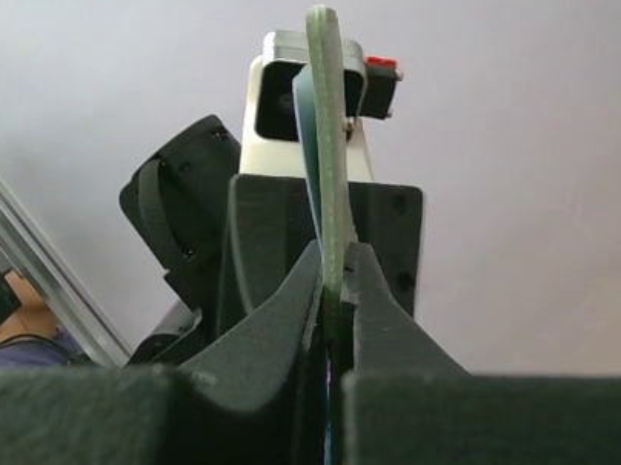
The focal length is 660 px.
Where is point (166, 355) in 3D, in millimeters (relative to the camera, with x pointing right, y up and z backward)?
(-74, -64, -363)

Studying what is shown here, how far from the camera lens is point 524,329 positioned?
0.691 m

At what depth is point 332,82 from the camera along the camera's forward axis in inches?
5.07

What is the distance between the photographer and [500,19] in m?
0.604

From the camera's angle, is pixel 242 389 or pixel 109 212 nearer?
pixel 242 389

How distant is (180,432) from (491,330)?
2.278 feet

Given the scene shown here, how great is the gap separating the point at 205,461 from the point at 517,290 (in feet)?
2.214

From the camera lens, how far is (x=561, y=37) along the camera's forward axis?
59.9 centimetres

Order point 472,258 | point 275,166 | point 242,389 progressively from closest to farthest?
point 242,389
point 275,166
point 472,258

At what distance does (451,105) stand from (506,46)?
0.077 meters

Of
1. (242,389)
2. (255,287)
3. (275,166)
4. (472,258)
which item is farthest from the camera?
(472,258)

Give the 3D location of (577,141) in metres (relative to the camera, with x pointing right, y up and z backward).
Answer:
(0.263, 0.089, -0.625)

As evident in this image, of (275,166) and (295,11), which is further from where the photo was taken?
(295,11)

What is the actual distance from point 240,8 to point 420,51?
7.19 inches

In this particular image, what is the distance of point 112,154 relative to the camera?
0.714 m

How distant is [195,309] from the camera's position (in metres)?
0.360

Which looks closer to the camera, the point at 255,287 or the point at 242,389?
the point at 242,389

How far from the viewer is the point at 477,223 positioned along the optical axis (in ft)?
2.189

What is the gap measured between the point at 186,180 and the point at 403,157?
1.203 feet

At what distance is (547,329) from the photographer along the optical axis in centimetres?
68.6

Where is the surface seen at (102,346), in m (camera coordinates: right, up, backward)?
(-0.225, -0.123, -0.758)

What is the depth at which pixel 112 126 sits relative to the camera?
27.77 inches

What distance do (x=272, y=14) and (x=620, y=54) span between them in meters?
0.338
